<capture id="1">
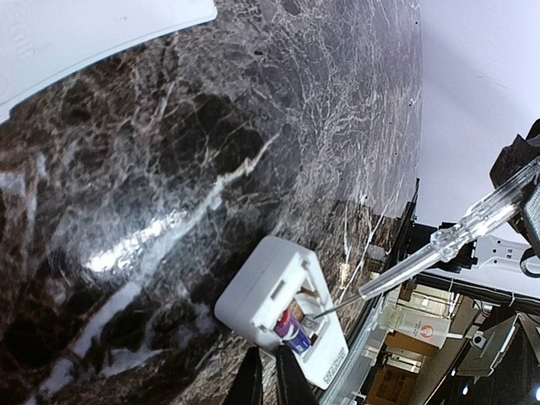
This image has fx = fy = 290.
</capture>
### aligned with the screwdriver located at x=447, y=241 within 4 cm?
no

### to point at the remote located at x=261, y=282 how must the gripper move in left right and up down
left 0.3 cm, then up 2.9 cm

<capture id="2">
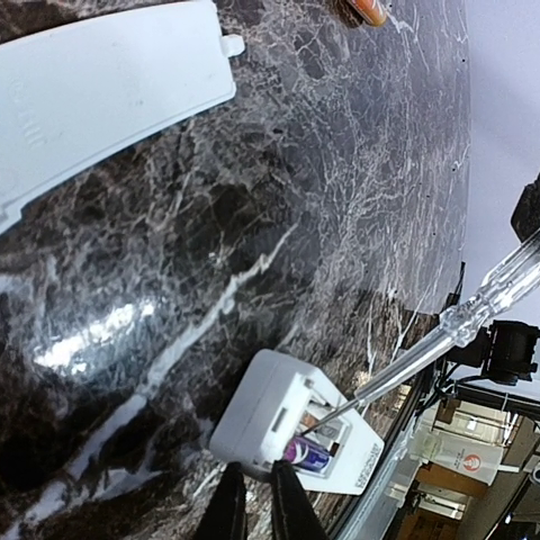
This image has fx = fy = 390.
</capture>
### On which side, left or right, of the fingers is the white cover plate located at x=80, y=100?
left

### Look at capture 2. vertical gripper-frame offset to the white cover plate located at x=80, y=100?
up 9.0 cm

